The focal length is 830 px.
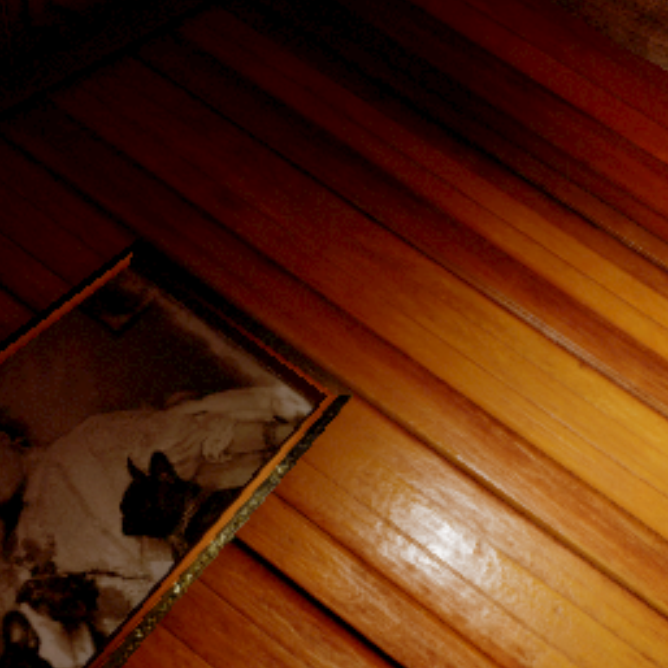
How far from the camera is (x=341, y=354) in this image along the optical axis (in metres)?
2.00

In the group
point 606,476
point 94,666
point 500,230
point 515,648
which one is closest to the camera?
point 94,666

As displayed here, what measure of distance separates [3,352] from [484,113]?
4.87 feet

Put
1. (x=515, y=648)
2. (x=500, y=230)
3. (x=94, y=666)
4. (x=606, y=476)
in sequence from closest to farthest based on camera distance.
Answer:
1. (x=94, y=666)
2. (x=515, y=648)
3. (x=606, y=476)
4. (x=500, y=230)

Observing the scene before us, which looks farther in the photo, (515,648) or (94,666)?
(515,648)

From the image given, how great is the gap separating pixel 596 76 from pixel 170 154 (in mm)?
1168

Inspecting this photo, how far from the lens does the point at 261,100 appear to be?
7.89 ft

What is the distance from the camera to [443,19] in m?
2.35

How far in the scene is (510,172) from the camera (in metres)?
2.42

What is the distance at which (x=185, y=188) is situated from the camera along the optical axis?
7.17ft

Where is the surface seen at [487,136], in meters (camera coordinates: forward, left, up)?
(2.49, -0.48, 0.62)

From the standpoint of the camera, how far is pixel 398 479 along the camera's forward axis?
6.08 ft

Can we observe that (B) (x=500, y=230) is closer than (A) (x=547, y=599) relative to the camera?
No

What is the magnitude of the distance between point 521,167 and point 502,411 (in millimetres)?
845

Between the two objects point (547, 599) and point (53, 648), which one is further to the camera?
point (547, 599)

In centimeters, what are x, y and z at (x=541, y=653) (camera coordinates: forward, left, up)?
(170, -43, -64)

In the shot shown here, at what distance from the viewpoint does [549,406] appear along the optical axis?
2008 mm

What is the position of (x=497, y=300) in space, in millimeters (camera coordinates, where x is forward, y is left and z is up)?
(2156, -441, 94)

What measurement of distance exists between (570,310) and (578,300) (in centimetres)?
5

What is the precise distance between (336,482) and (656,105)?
4.22 ft

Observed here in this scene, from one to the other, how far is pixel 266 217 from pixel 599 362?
941 mm

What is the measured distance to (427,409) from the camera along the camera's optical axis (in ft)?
6.41

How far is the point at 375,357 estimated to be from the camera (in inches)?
79.0
